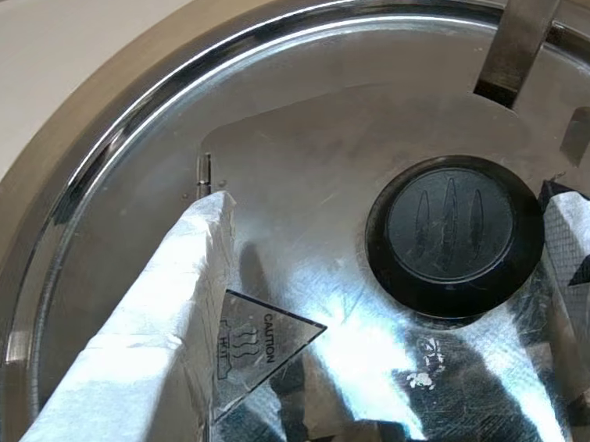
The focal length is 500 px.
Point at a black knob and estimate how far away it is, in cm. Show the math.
Position in the image: (452, 235)
Edge pixels: (397, 302), (509, 170)
Apparent size = sqrt((509 - 397)^2 + (302 - 170)^2) = 173 px
Physical size: about 3.2 cm
Depth = focal length * physical size / apparent size = 500 * 3.2 / 173 = 9.2 cm
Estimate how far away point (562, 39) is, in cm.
16.0
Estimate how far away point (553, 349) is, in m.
0.088
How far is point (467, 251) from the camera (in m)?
0.088
